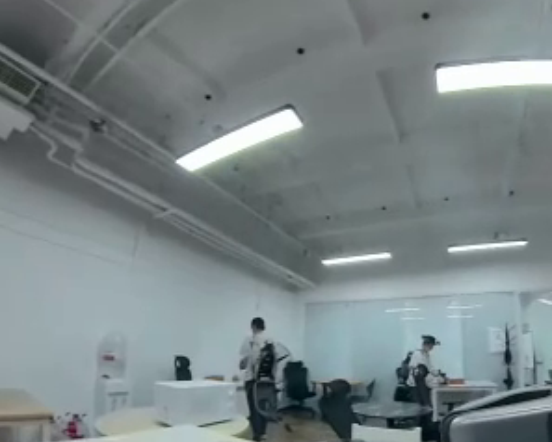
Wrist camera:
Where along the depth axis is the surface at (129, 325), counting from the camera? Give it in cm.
298.2
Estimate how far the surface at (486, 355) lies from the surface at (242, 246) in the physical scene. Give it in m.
4.418
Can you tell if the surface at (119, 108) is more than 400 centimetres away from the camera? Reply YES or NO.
NO
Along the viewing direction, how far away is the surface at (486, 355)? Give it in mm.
3480
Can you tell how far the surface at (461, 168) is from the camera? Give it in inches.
134.4
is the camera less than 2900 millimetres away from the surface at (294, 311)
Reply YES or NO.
NO
